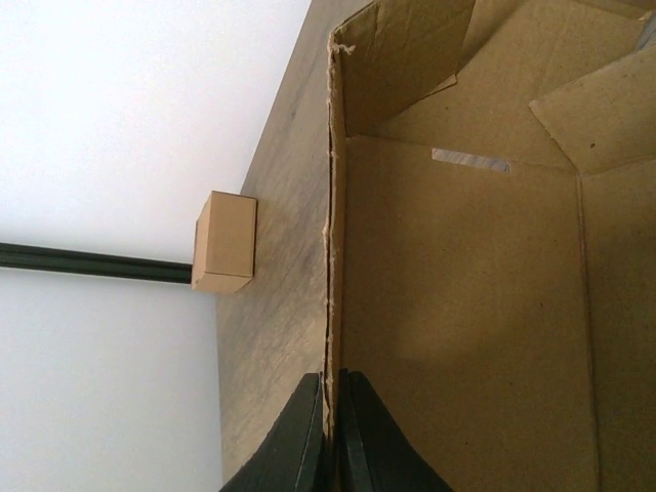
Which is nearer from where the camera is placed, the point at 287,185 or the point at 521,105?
the point at 521,105

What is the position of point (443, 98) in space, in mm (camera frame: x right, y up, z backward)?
(32, 44, -116)

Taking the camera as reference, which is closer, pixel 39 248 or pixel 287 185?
pixel 287 185

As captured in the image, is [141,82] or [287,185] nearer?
[287,185]

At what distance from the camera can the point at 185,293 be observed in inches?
30.44

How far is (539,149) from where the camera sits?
0.133m

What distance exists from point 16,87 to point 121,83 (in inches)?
4.72

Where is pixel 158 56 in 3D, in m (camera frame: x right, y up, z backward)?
(-0.219, 0.243, -0.501)

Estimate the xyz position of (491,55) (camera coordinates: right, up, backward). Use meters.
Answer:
(0.044, 0.054, -0.111)

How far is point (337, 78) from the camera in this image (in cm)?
8.5

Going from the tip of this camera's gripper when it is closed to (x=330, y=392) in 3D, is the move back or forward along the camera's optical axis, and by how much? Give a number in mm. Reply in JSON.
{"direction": "back", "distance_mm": 23}

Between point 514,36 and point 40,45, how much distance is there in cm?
55.9

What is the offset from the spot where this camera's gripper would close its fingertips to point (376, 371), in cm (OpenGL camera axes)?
(1.2, 0.1, -1.6)

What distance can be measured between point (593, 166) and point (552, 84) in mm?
38

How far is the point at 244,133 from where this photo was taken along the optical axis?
0.608m

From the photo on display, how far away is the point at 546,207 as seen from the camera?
13.5 centimetres

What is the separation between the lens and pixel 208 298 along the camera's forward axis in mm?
784

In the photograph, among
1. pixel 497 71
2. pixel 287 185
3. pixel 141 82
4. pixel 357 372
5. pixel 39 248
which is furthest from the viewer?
pixel 39 248

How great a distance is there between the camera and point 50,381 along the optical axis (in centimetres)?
57.2

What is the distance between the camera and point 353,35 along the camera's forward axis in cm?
8.4

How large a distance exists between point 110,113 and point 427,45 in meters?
0.564

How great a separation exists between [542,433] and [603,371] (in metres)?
0.029

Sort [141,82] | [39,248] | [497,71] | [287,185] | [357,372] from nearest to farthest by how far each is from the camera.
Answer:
[357,372]
[497,71]
[287,185]
[141,82]
[39,248]

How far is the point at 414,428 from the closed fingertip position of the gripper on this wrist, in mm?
32

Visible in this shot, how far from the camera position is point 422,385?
0.371 ft

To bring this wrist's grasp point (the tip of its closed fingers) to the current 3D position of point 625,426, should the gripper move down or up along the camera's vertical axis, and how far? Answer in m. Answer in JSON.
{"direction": "down", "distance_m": 0.019}
